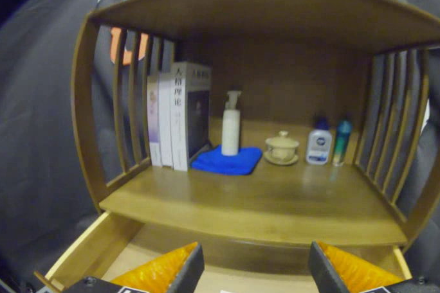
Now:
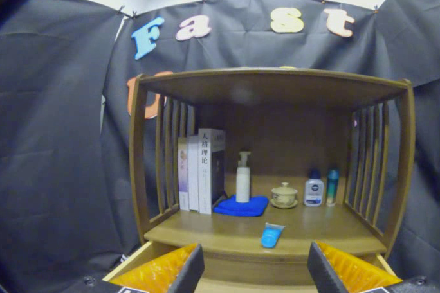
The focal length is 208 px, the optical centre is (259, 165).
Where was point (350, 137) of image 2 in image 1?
[369, 83]
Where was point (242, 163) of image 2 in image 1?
[231, 105]
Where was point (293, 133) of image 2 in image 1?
[297, 73]
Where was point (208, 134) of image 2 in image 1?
[183, 69]
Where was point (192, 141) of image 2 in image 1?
[163, 78]
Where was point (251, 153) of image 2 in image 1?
[242, 93]
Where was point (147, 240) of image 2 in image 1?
[104, 211]
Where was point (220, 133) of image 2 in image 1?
[204, 69]
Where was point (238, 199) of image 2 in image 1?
[224, 151]
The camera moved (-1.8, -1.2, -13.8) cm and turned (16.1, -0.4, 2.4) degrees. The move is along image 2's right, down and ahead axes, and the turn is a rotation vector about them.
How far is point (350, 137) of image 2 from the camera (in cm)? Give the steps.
Match in image 1: (369, 83)
Lens distortion: too large to triangulate
Depth ≈ 63.9 cm
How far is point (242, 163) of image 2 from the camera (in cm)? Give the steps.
Match in image 1: (231, 105)
Lens distortion: too large to triangulate
Depth ≈ 66.9 cm
